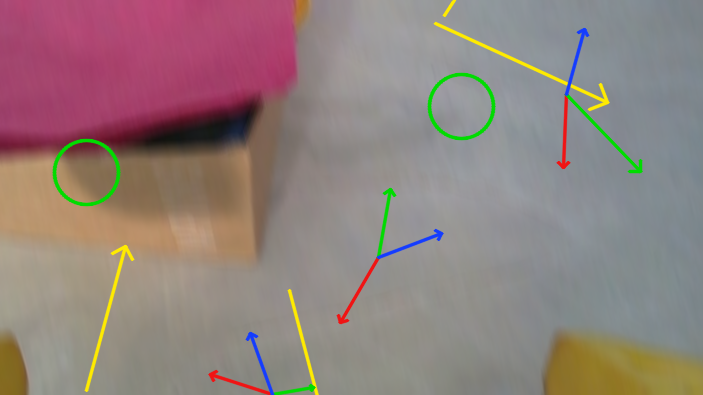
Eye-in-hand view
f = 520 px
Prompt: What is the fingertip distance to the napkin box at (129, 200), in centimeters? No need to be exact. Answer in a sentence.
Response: It's 7 centimetres.

